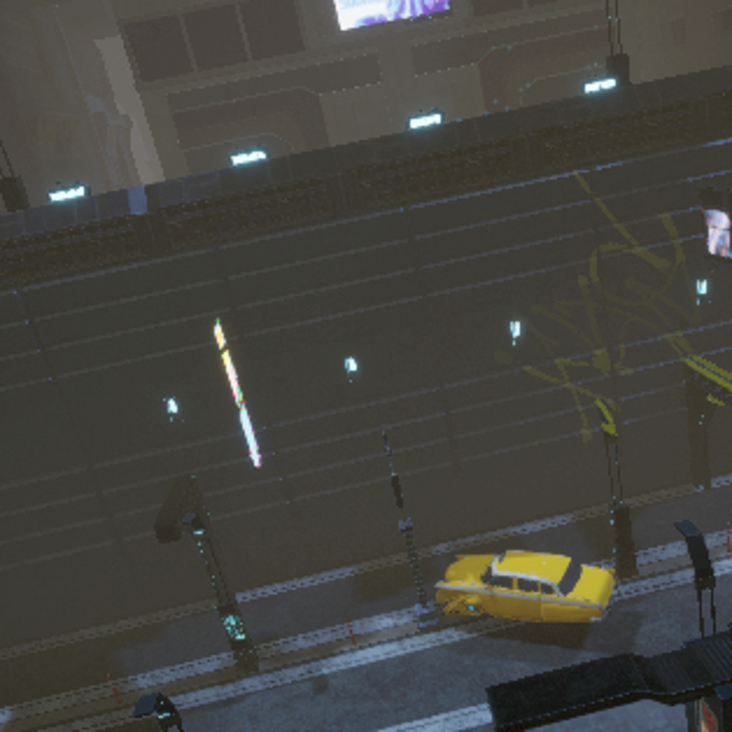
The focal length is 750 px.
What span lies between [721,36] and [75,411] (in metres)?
33.5

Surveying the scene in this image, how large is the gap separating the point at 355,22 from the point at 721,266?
21.0m

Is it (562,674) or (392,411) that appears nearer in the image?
(562,674)

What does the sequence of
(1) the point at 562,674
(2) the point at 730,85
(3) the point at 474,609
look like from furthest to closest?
(2) the point at 730,85
(3) the point at 474,609
(1) the point at 562,674

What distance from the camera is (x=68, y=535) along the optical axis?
26.1 metres

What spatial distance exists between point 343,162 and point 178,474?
11.7 m

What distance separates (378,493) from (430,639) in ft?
19.6

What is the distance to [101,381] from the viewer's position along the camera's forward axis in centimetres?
2479

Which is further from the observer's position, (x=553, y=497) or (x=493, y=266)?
(x=553, y=497)

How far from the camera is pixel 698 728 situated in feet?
47.4

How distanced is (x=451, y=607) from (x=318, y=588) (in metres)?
6.13

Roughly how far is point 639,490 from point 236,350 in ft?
50.7

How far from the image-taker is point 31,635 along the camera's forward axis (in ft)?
89.7

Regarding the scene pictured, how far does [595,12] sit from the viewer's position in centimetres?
3658

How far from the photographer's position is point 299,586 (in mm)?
26464

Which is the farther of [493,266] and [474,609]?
[493,266]

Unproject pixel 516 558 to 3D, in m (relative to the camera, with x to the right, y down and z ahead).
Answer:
(4.43, 5.63, 20.92)

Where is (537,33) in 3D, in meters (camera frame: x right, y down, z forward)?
(8.50, -15.92, 36.77)

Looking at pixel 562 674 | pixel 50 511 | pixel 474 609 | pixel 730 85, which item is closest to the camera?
pixel 562 674

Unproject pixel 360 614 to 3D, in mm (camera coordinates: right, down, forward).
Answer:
(-92, 8163, 23888)

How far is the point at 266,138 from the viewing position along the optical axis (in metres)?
37.6

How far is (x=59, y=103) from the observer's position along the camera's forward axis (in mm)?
42825

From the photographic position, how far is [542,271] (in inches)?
960
